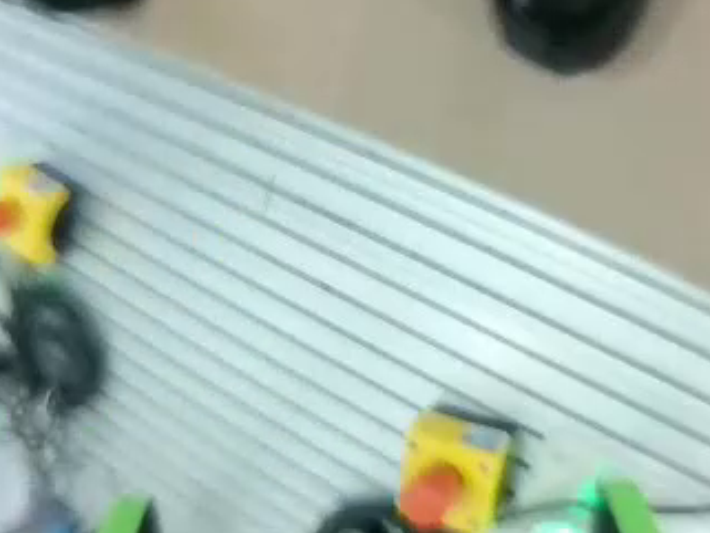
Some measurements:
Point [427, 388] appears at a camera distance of 25.6in.
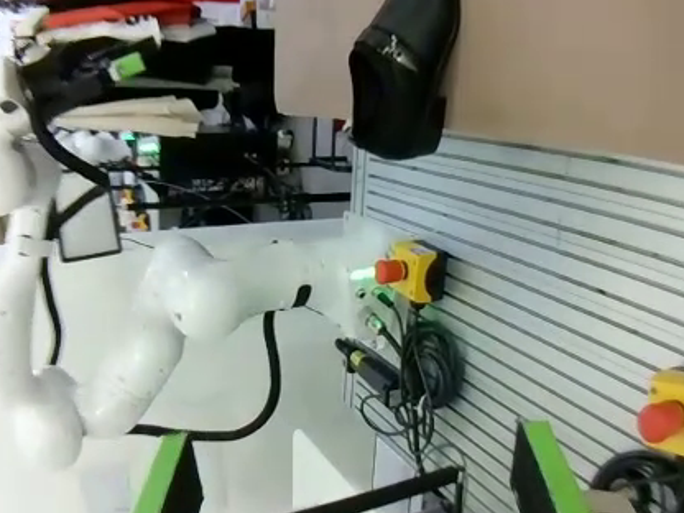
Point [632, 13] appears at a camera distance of 16.8in.
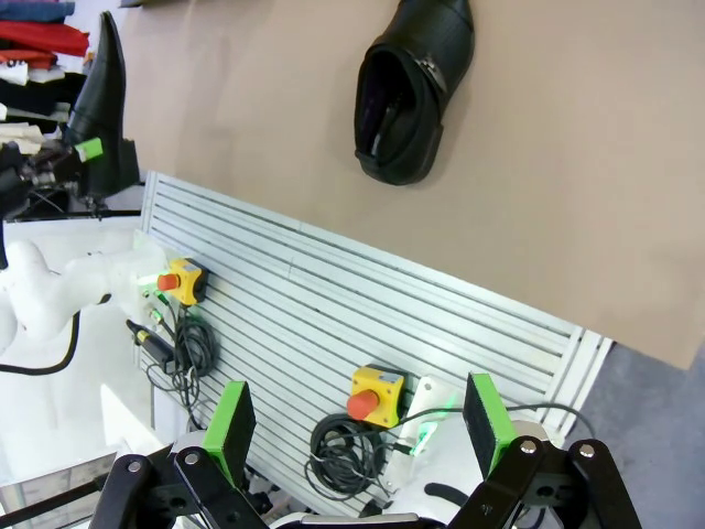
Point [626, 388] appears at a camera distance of 42.8in.
